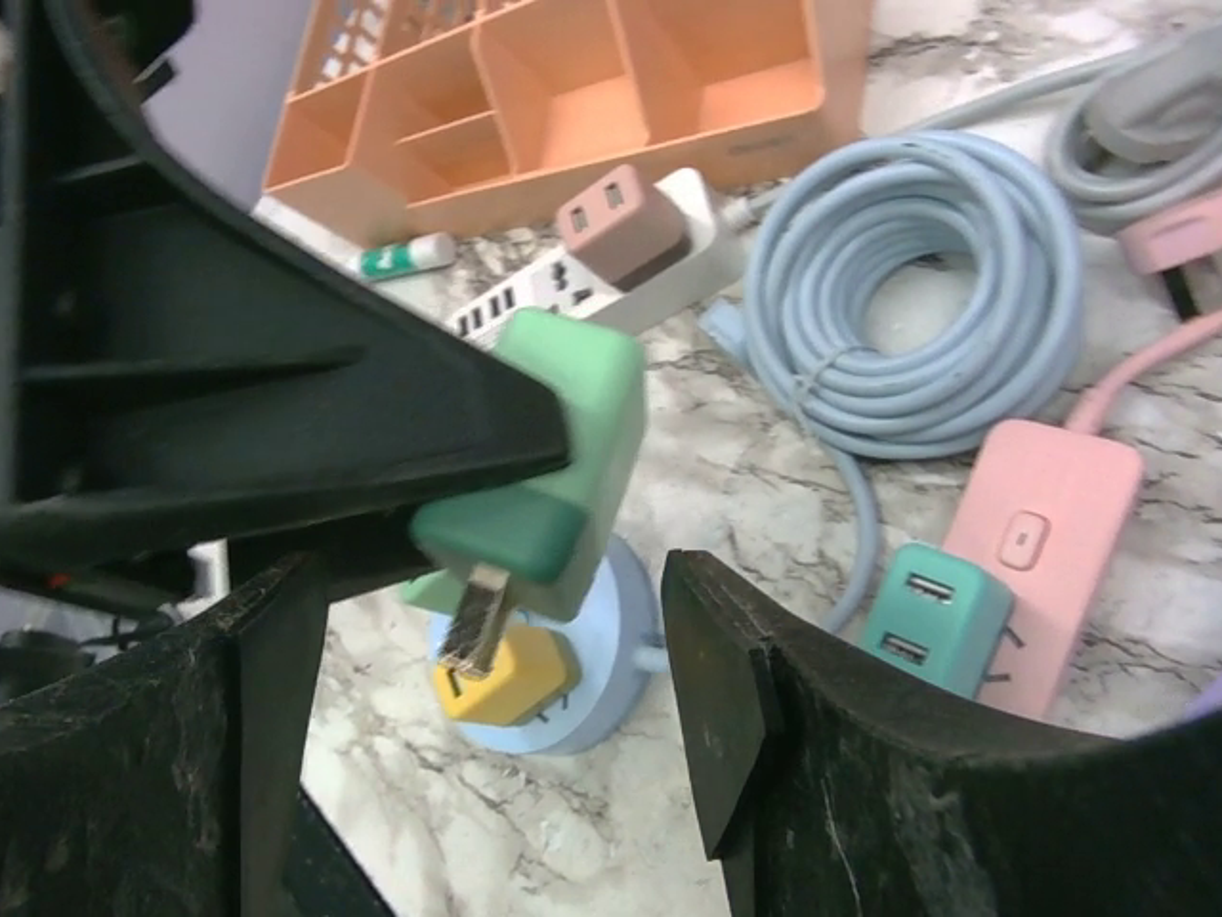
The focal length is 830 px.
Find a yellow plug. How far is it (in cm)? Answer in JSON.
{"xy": [531, 677], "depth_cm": 31.7}
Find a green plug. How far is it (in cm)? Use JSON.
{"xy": [514, 539], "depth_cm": 12.8}
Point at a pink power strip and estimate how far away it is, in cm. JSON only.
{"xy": [1049, 497], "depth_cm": 25.5}
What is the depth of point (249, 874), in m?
0.106
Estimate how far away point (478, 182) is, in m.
0.494
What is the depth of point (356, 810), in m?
0.437
